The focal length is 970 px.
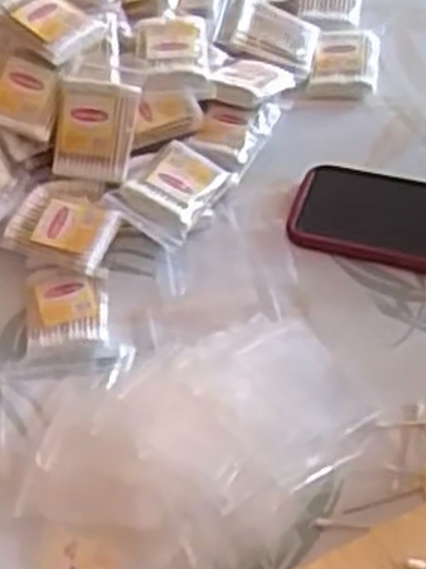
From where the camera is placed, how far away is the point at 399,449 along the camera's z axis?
0.627 metres

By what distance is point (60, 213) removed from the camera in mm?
718

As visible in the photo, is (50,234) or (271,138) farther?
(271,138)

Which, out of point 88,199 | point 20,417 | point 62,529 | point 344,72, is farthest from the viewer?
point 344,72

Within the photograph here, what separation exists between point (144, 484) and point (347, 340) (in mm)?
192

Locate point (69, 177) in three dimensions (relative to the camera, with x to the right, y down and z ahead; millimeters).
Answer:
(-111, -82, 752)

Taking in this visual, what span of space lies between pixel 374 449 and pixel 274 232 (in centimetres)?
20.3

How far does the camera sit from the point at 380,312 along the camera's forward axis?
27.70 inches

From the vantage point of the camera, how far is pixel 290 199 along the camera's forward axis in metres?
0.772

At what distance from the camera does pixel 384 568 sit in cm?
51.3

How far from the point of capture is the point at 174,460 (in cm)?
58.9

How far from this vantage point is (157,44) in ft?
2.594

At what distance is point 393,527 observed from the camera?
53.0 centimetres

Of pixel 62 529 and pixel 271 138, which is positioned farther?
pixel 271 138

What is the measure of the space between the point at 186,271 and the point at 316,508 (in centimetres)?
21.1

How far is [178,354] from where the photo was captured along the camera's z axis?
666 millimetres

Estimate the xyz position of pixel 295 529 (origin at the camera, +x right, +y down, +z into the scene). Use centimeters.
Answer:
(5.1, 15.2, 59.1)

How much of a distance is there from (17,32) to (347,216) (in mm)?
289

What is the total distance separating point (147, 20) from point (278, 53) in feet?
0.391

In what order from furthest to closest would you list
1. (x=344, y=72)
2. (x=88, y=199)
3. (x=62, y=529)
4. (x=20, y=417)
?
(x=344, y=72) → (x=88, y=199) → (x=20, y=417) → (x=62, y=529)

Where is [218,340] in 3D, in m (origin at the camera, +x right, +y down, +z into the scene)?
(0.004, 0.039, 0.672)

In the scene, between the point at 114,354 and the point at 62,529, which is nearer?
the point at 62,529

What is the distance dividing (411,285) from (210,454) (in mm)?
222
